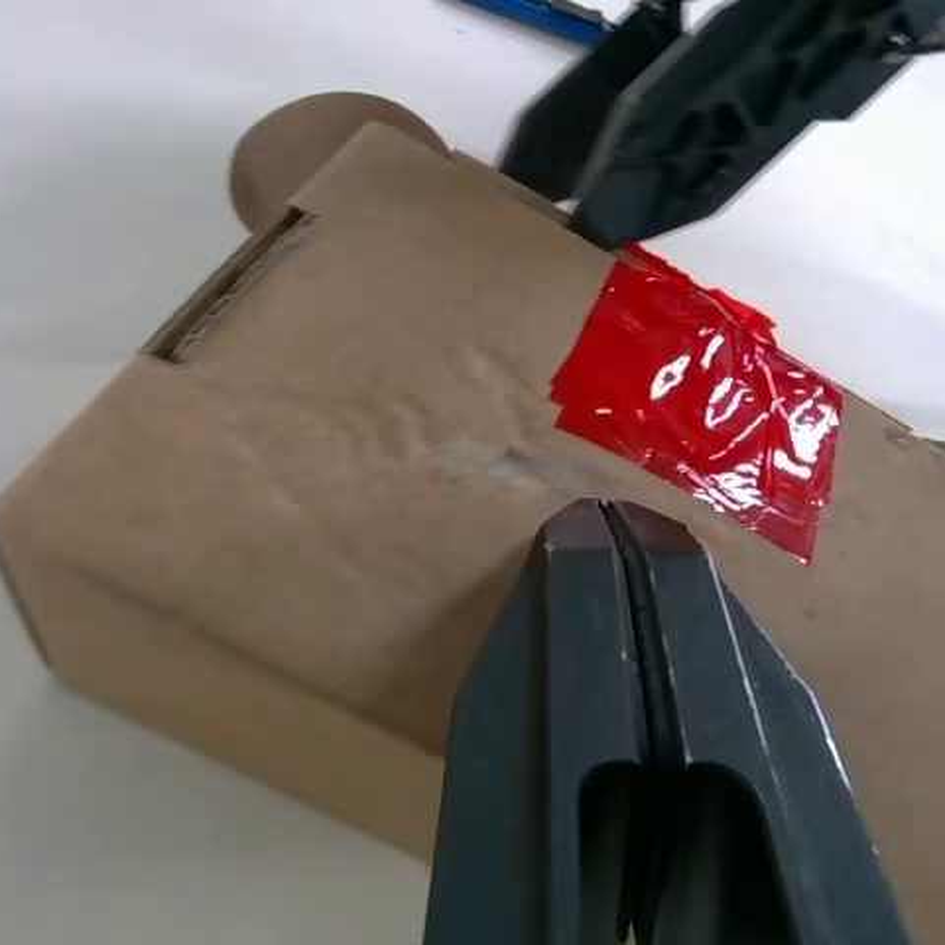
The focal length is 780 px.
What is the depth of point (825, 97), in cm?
13.1
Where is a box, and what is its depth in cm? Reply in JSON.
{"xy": [264, 552], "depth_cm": 8.8}
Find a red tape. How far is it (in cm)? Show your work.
Position in the image: (676, 378)
Endpoints: (585, 329), (832, 464)
Apparent size = √((832 - 585)² + (464 - 329)²) = 281 px
True size ≈ 4.7 cm
Depth = focal length × true size / apparent size = 780 × 4.7 / 281 = 13.0 cm
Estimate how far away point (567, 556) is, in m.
0.08
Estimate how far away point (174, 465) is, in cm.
8.8
